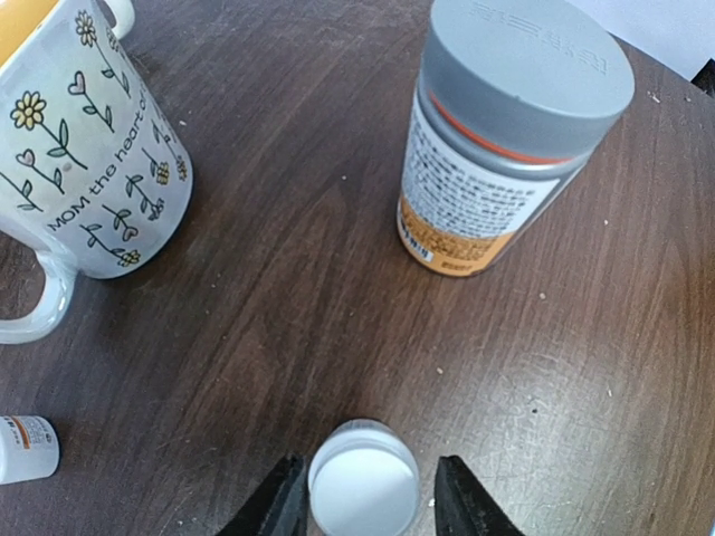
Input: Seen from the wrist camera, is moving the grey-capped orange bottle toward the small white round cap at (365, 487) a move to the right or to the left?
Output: Left
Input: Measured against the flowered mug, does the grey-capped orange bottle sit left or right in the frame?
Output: Right
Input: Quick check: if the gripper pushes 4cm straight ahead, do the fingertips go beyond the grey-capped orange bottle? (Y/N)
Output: Y
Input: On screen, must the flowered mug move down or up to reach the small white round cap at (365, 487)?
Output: Down
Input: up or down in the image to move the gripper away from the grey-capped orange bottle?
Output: Down
